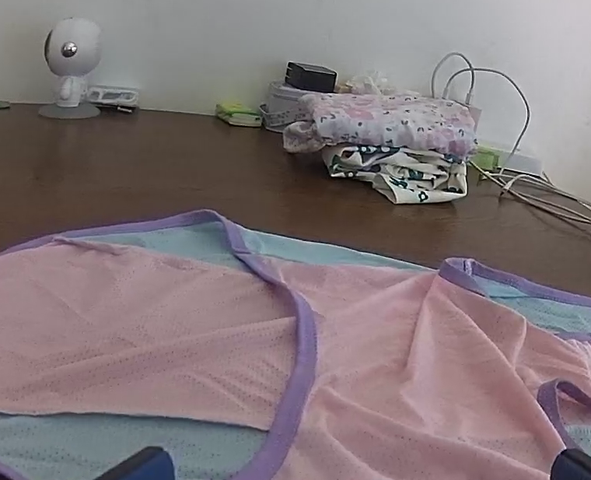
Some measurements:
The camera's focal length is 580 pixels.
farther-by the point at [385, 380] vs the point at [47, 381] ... 4.3 cm
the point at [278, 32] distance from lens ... 82.0 cm
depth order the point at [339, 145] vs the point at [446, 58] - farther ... the point at [446, 58]
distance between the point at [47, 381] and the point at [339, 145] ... 43.3 cm
